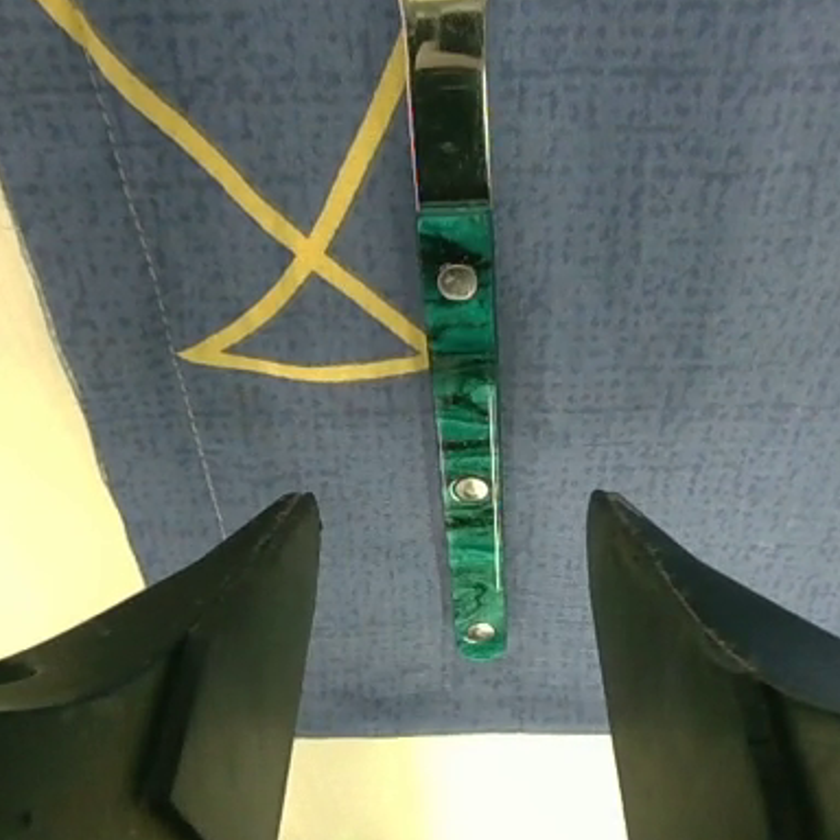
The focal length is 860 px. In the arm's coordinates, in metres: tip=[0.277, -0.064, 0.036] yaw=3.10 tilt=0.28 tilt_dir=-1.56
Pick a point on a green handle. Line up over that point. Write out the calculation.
Green handle: at (456, 427)
Spot straight below the gripper: (451, 460)
Error right in the image ≈ 0.001 m
Error up in the image ≈ 0.008 m
Image right, in the arm's axes = (cos(yaw), sin(yaw)) = (cos(3.10), sin(3.10)) = (-0.999, 0.042)
Image up, in the arm's axes = (-sin(yaw), cos(yaw)) = (-0.042, -0.999)
Move = error right × image right + error up × image up = 0.001 × (-0.999, 0.042) + 0.008 × (-0.042, -0.999) = (-0.001, -0.008) m
Goal = tip + move = (0.277, -0.064) + (-0.001, -0.008) = (0.276, -0.072) m
Distance to move = √((-0.001)² + (-0.008)²) = 0.008 m
Lined up to begin with (within 0.02 m)? 0.008 < 0.02, so yes
